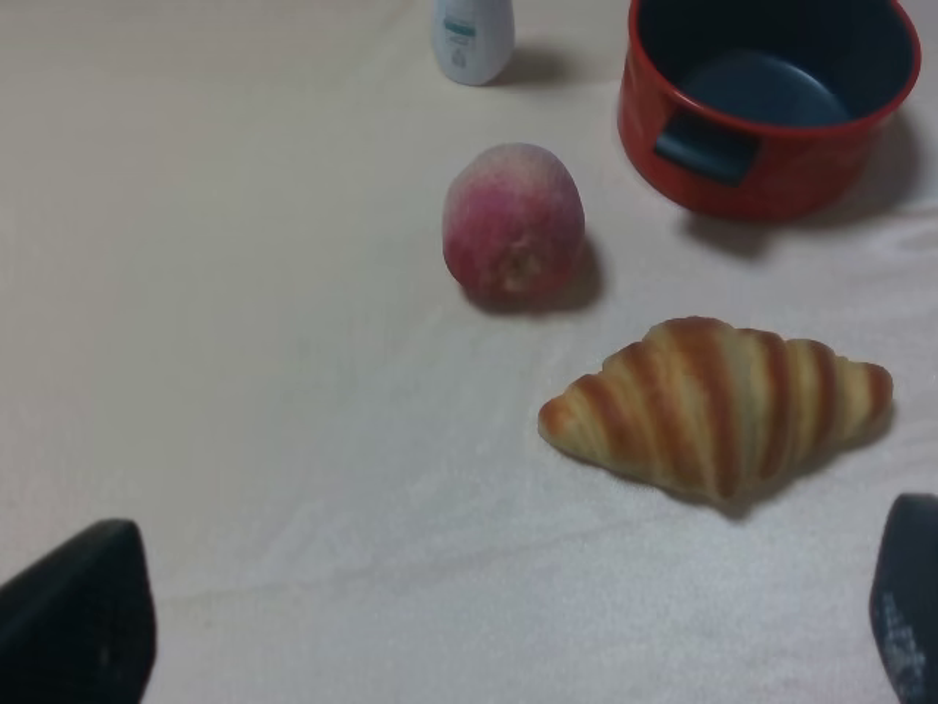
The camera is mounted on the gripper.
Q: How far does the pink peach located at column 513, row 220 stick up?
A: approximately 6.6 cm
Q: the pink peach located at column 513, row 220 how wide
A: approximately 6.5 cm
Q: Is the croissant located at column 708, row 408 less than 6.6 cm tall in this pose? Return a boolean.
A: true
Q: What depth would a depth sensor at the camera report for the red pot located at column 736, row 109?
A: approximately 51.4 cm
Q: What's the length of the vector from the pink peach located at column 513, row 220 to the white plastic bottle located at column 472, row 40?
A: approximately 15.6 cm
